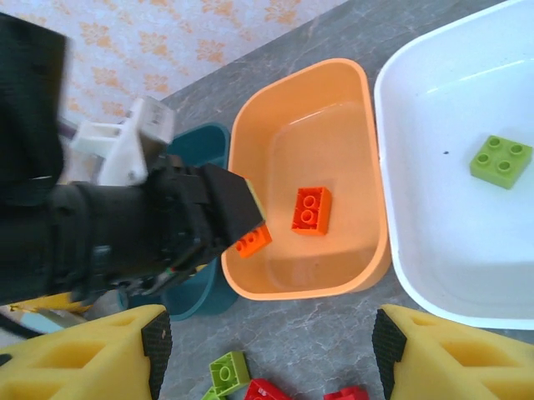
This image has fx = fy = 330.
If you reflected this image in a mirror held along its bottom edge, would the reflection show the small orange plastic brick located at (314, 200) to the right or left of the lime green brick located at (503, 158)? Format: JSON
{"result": "left"}
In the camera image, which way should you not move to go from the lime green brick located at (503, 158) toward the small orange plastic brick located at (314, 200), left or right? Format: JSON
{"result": "right"}
